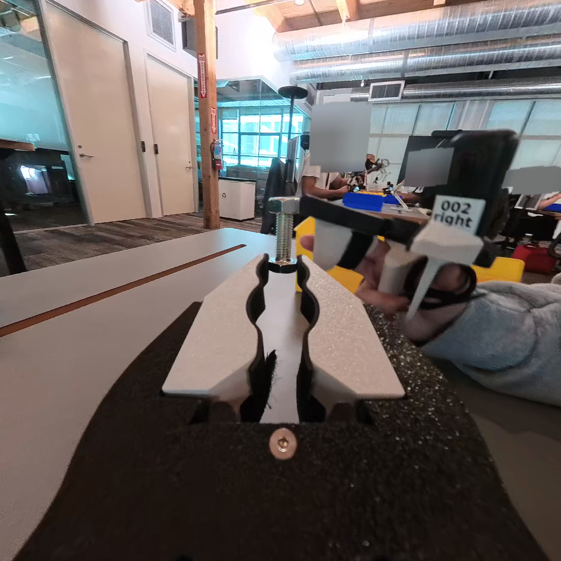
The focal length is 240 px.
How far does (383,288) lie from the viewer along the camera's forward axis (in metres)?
0.205

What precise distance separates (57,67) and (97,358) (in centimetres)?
422.9

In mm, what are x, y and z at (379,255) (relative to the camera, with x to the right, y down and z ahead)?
(92, -23, 220)

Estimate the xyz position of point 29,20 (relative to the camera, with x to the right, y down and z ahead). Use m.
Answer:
(-2.639, -2.735, 2.480)

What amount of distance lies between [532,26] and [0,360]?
547.3cm

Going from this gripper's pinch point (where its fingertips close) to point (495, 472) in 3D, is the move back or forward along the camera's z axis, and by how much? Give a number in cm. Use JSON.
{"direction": "back", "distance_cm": 10.3}

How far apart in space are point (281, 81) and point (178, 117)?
2073 mm

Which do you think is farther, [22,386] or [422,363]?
[22,386]

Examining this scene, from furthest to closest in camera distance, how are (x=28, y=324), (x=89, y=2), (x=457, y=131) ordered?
(x=457, y=131), (x=89, y=2), (x=28, y=324)

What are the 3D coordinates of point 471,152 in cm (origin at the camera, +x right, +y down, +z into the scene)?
(15.3, -10.3, 18.9)

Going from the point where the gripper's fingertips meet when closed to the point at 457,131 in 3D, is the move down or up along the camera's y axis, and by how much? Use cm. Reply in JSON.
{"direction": "up", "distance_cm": 286.1}

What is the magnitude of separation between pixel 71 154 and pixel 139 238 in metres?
1.432

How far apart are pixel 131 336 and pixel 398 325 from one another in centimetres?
28.0

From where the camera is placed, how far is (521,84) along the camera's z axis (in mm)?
4211

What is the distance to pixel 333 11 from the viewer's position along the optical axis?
149.93 inches

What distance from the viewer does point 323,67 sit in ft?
14.328

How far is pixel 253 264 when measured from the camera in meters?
0.120

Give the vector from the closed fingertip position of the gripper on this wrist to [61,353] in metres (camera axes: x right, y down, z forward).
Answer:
(-0.206, 0.085, 0.070)

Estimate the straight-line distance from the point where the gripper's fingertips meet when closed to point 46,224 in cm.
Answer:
420.3

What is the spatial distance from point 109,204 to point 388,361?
453.0 centimetres

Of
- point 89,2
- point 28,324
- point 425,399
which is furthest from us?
point 89,2

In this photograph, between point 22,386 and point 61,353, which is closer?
point 22,386

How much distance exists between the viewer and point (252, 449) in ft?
0.160

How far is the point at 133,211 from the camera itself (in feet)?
12.845

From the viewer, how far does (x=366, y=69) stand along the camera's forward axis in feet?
13.718

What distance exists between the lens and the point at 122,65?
3.289 metres

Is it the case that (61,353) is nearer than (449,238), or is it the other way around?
(449,238)
